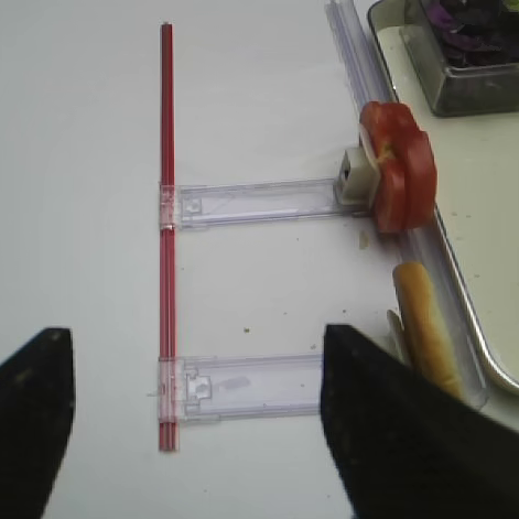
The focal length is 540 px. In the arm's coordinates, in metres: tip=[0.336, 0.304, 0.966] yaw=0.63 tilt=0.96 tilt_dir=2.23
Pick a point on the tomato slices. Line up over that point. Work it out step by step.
Tomato slices: pixel (400, 182)
Going straight down, the gripper lands at: (210, 502)
Offset right in the image ~ 0.122 m
Offset up in the image ~ 0.167 m
Image right, in the arm's axes = (cos(yaw), sin(yaw)) = (cos(0.63), sin(0.63)) = (0.808, 0.589)
Image up, in the arm's axes = (-sin(yaw), cos(yaw)) = (-0.589, 0.808)
Move = offset right * image right + offset up * image up = 0.122 * (0.808, 0.589) + 0.167 * (-0.589, 0.808) = (0.000, 0.207) m
Target = tip + move = (0.336, 0.304) + (0.000, 0.207) = (0.336, 0.511) m
Distance to move = sqrt(0.000**2 + 0.207**2) = 0.207 m
Lined up to begin with (within 0.02 m)? 0.207 >= 0.02, so no
